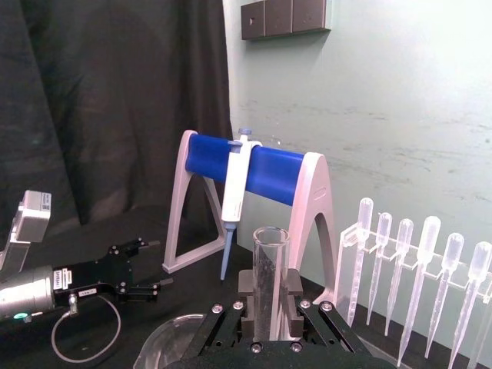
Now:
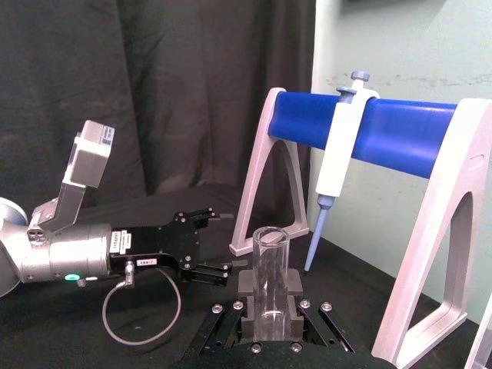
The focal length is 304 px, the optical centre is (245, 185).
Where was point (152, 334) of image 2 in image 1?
[97, 350]
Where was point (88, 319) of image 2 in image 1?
[37, 349]
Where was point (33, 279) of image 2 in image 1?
out of view
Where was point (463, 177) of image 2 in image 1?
[311, 205]
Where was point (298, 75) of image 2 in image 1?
[216, 103]
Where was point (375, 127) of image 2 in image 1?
[259, 168]
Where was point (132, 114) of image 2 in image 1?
[59, 152]
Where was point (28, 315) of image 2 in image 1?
out of view
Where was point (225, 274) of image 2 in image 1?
[155, 292]
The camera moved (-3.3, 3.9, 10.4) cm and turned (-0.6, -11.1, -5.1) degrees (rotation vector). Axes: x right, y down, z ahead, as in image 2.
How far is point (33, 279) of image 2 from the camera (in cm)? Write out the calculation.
In image 1: out of view, so can't triangulate
Depth ≈ 29.1 cm
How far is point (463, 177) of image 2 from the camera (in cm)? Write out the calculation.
In image 1: (311, 205)
Lens distortion: small
Corrected for the turn = (311, 205) rotated by (0.6, 11.1, 5.1) degrees = (374, 212)
Disparity in x = 374 - 463 = -89 px
Pixels from centre = 374 - 245 = 129 px
Depth = (focal length × move right - pixels from centre × move ahead) / disparity = (304 × (-3.3) - 129 × 10.4) / (-89) = (-1003.2 - 1341.6) / (-89) = -2344.8 / (-89) = 26.3 cm
